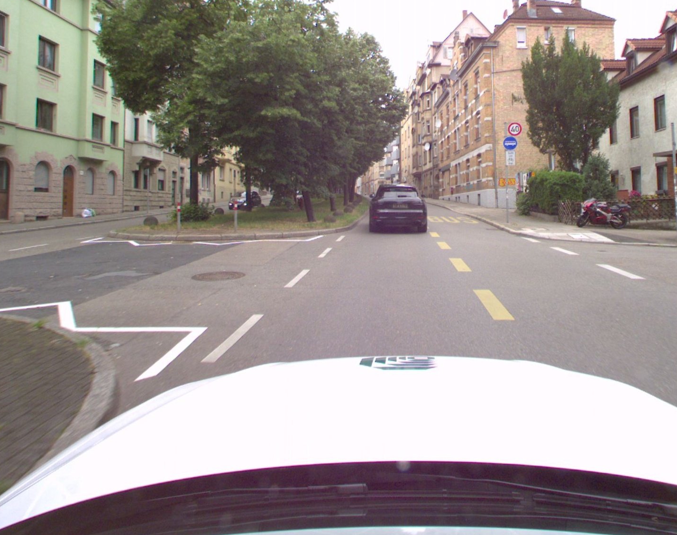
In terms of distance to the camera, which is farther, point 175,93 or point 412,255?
point 175,93

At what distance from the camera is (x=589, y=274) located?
7.81 meters

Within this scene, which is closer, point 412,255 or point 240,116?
point 412,255

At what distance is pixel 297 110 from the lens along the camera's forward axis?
16.6 meters

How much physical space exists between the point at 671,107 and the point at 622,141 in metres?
4.37

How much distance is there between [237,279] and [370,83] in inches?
478

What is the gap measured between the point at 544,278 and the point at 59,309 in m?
7.05

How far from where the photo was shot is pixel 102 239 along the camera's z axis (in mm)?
14976

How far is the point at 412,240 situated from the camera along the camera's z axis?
12843 millimetres

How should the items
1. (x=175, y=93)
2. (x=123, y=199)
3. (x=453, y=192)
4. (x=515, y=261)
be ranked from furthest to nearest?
(x=453, y=192) > (x=123, y=199) > (x=175, y=93) > (x=515, y=261)

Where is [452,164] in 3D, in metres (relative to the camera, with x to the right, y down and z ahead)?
(11.34, -9.94, 43.83)

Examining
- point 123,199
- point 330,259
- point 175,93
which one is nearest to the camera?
point 330,259

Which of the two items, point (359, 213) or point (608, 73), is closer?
point (608, 73)

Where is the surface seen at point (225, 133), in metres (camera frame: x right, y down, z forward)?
(-4.41, -5.22, 18.12)

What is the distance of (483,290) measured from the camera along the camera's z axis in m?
6.54

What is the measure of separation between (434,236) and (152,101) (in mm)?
12415

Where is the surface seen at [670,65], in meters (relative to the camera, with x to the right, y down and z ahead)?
(14.74, -8.70, 17.73)

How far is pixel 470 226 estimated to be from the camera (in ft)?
59.0

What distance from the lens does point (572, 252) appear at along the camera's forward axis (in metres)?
10.6

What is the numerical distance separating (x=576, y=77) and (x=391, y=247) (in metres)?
13.8

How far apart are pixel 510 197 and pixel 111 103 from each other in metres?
27.7

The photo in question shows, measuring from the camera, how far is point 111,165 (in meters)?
30.9

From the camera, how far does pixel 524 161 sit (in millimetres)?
31253
